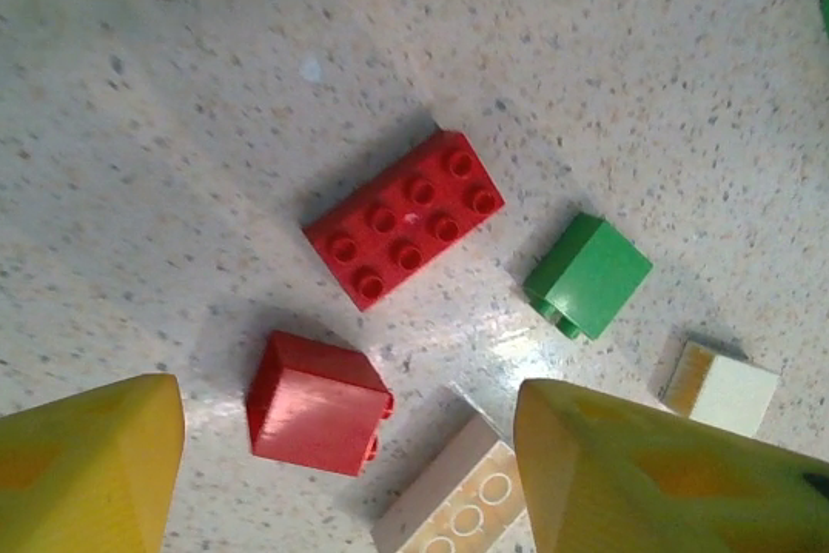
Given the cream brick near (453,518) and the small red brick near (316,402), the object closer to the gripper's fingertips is the small red brick.
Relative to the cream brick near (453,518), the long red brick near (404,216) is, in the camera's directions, 21 mm to the left, 114 mm up and 22 mm back.
